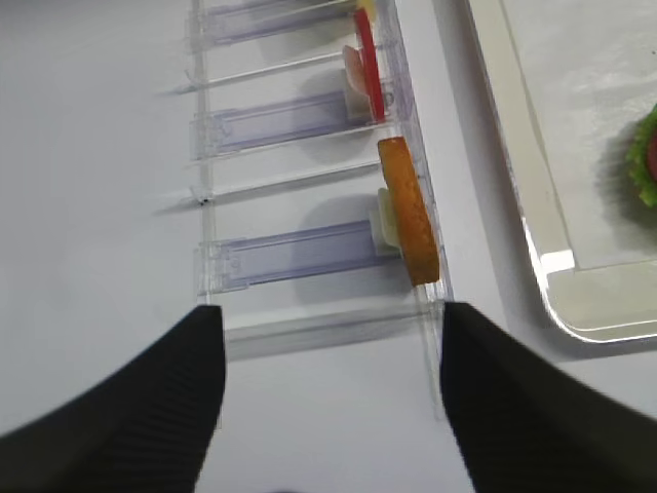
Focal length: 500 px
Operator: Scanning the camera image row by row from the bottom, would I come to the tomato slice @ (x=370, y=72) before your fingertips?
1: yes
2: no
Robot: 2
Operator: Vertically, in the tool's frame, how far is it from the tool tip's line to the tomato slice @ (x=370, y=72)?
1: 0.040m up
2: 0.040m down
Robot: 1
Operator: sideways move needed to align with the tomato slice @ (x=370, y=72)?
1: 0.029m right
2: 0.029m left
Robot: 1
